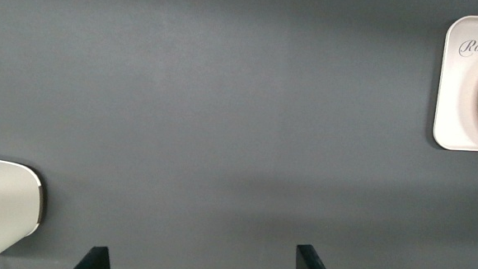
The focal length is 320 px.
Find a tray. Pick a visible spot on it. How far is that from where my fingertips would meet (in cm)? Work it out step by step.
Where the fingertips would meet: pixel (204, 266), depth: about 16.4 cm
Tray: pixel (452, 109), depth: about 53.6 cm
Forward = object depth - fingertip depth = 53.6 - 16.4 = 37.2 cm
Right of the fingertips: about 39.8 cm
Down from the fingertips: about -12.3 cm
Distance = sqrt(forward^2 + right^2 + down^2) = sqrt(37.2^2 + 39.8^2 + (-12.3)^2) = 55.8 cm
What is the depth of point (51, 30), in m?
0.53
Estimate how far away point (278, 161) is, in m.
0.56
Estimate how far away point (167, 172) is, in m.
0.57
